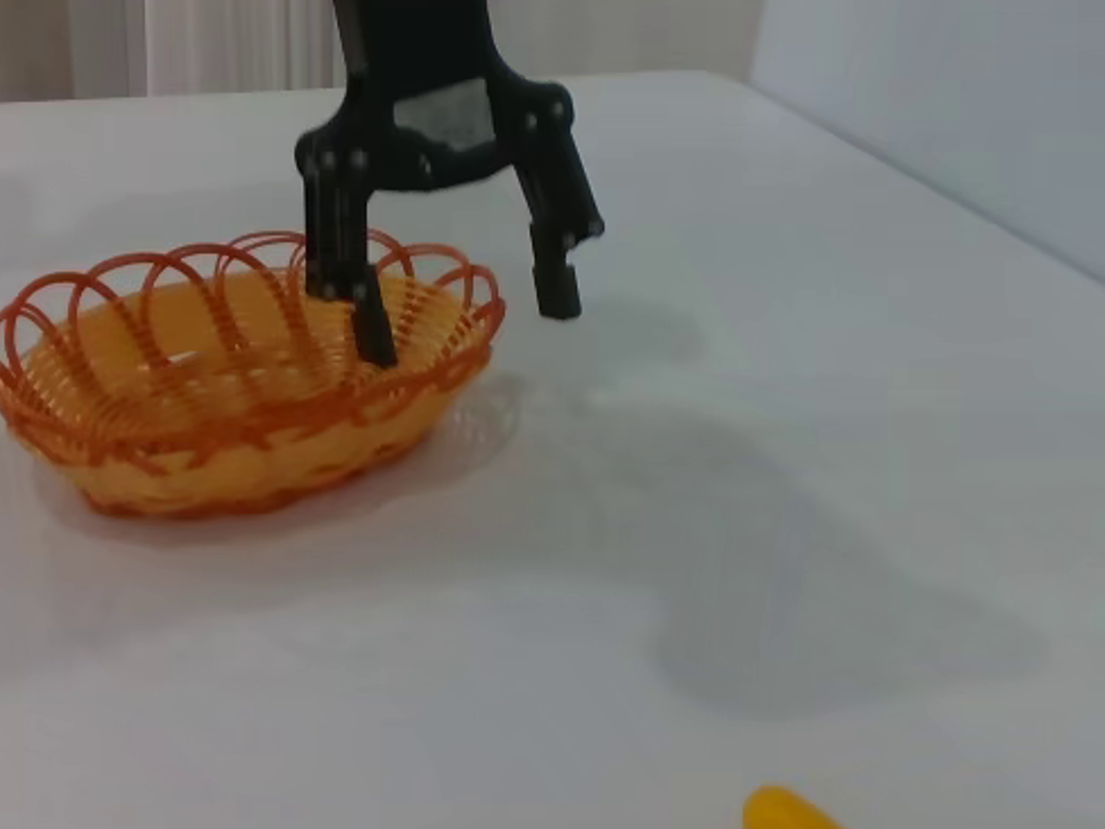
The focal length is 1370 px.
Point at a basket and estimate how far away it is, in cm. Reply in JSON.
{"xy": [182, 379], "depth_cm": 50.3}
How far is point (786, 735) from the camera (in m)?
0.35
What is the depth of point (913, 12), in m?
0.75
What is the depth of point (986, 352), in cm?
55.8
